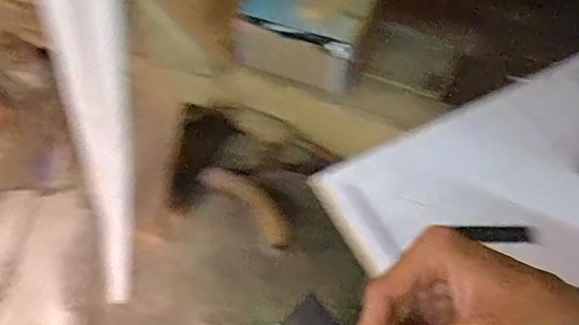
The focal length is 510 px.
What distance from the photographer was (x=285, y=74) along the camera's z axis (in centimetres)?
106.6

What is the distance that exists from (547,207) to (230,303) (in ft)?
2.049

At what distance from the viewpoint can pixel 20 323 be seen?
4.192 feet

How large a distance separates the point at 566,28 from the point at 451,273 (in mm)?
664

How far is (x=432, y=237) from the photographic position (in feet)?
0.939

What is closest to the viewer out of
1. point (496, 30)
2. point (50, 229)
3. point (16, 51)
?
point (496, 30)

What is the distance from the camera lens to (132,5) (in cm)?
104.7

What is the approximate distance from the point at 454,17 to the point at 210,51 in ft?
1.650

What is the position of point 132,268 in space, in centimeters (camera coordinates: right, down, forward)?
(-46.2, 31.2, 149.3)

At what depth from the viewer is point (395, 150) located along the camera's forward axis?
679 millimetres

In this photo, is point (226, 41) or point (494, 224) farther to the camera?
point (226, 41)

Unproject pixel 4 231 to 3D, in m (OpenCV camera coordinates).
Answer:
(-0.797, 0.194, 1.415)

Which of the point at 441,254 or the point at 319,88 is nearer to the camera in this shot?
the point at 441,254

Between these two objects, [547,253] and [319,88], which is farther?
[319,88]

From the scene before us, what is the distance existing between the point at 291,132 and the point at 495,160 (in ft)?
1.899

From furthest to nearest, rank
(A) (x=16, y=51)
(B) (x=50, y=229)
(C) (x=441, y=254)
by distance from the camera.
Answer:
(A) (x=16, y=51)
(B) (x=50, y=229)
(C) (x=441, y=254)

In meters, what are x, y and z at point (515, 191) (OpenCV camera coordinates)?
(0.292, 0.037, 0.653)

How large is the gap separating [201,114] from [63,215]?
51.9cm

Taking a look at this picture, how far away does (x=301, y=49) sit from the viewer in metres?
1.004

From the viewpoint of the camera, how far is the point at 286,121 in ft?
3.845

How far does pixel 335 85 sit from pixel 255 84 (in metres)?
0.187

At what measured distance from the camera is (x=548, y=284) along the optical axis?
27.0cm

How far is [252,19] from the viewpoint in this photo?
100.6cm
